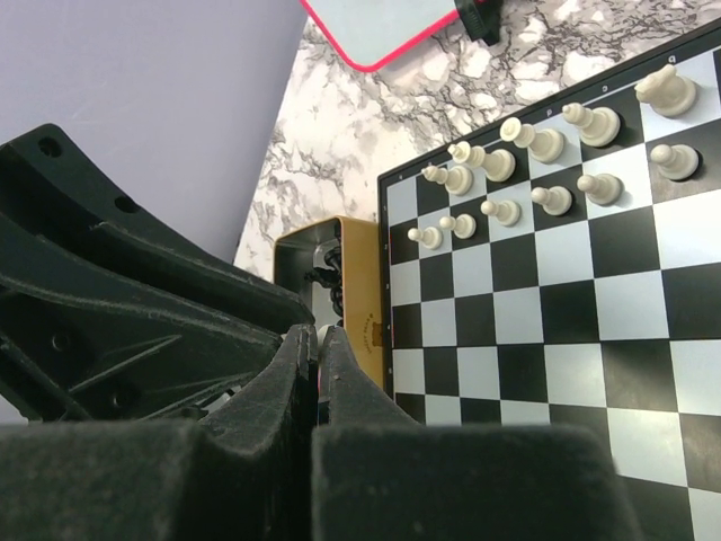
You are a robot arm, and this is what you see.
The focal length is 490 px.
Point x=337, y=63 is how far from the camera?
50cm.
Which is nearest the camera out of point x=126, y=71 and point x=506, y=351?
Point x=506, y=351.
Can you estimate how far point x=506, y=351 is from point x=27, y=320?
24cm.
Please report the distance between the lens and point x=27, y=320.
15cm.
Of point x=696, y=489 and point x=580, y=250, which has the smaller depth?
Point x=696, y=489.
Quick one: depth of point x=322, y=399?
9cm.
